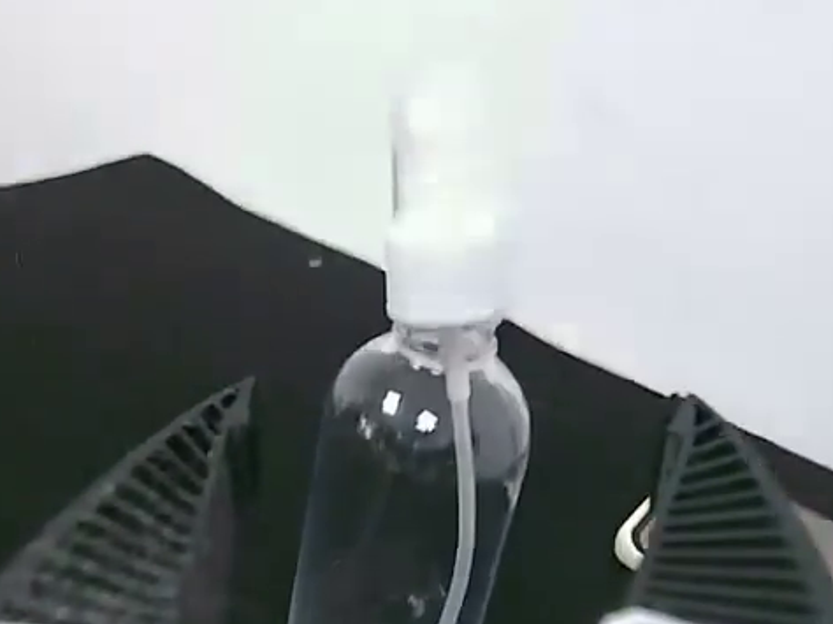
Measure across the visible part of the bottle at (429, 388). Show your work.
True span ≈ 3.8 cm
Endpoints: (340, 374), (525, 405)
Span in pixels = √((525 − 340)² + (405 − 374)²) = 188 px
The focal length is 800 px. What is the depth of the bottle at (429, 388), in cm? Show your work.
Distance = focal length × true span / span in pixels = 800 × 3.8 / 188 = 16.2 cm
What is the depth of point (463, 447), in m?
0.151
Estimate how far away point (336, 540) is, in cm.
16.5
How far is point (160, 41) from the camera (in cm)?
51.6
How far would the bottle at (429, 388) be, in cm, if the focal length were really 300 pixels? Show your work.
Distance = focal length × true span / span in pixels = 300 × 3.8 / 188 = 6.1 cm
